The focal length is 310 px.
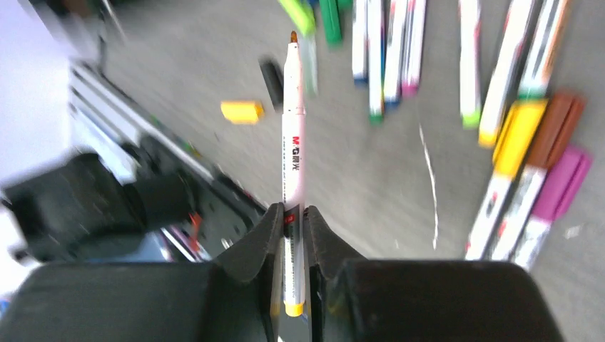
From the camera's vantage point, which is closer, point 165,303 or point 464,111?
point 165,303

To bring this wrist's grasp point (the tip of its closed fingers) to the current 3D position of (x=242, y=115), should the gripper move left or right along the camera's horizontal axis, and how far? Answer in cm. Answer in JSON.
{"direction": "left", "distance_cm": 4.8}

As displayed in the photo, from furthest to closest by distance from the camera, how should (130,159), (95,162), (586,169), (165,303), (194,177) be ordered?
(130,159), (194,177), (95,162), (586,169), (165,303)

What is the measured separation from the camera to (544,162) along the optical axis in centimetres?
15.8

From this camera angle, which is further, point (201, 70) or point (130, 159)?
point (130, 159)

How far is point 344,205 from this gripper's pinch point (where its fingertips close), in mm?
101

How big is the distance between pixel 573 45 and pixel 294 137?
0.15 m

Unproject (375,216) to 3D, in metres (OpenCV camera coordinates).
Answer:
(0.057, 0.031, 0.229)

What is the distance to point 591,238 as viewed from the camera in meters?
0.16

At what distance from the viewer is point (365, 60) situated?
0.671ft

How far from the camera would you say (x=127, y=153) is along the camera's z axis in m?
0.42

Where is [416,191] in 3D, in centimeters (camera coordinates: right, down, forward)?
(8.0, 1.1, 20.9)

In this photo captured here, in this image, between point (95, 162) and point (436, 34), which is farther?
point (95, 162)

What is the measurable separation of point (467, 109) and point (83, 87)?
529 mm

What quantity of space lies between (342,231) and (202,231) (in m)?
0.17

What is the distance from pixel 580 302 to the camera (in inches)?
6.61

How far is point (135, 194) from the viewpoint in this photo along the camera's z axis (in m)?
0.29

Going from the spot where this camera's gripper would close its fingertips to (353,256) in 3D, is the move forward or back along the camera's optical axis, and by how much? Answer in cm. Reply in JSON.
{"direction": "back", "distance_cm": 6.5}

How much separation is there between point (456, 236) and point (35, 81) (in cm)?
57.0

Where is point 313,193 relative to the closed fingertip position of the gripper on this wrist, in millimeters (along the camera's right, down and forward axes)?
(15, -3, 108)

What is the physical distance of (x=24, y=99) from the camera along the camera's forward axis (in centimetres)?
44.4

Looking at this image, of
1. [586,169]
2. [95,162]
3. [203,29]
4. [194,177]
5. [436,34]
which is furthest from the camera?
[194,177]

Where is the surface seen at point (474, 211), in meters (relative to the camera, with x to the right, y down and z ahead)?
(0.109, 0.023, 0.190)

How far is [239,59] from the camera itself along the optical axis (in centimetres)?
27.9

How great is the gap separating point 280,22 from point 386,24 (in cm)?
9.0

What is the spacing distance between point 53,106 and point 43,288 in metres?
0.59

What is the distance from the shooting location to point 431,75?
19.1cm
